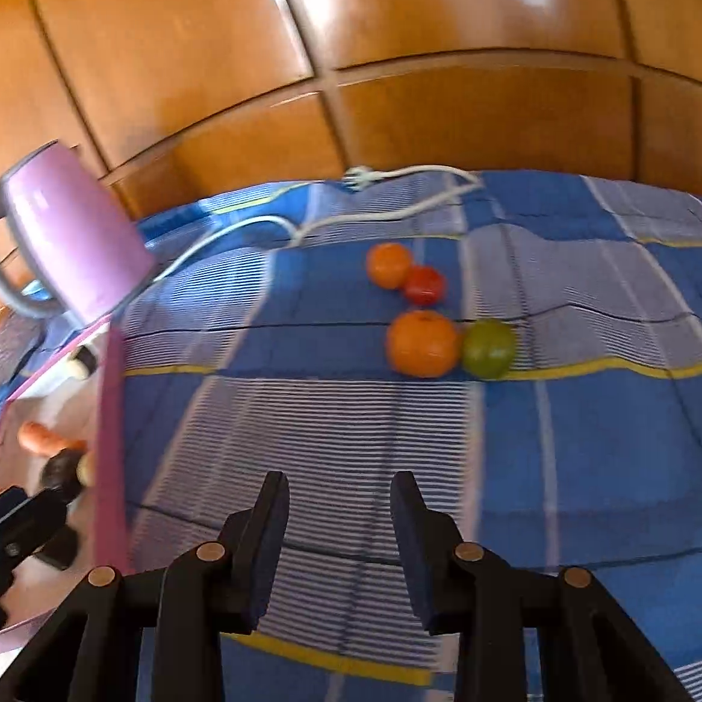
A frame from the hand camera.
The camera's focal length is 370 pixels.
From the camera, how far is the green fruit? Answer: 180 mm.
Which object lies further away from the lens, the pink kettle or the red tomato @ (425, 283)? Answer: The pink kettle.
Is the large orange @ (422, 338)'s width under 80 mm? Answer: Yes.
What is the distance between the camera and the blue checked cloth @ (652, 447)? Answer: 131 mm.
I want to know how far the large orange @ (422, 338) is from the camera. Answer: 192 mm.
